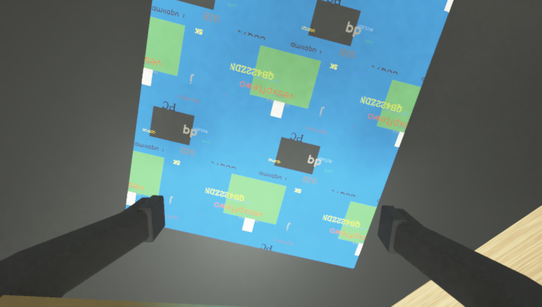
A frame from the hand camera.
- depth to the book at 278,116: 177 millimeters
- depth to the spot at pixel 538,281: 1257 millimeters
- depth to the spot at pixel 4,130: 190 millimeters
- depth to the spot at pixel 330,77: 171 millimeters
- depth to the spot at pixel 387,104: 175 millimeters
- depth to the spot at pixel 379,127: 179 millimeters
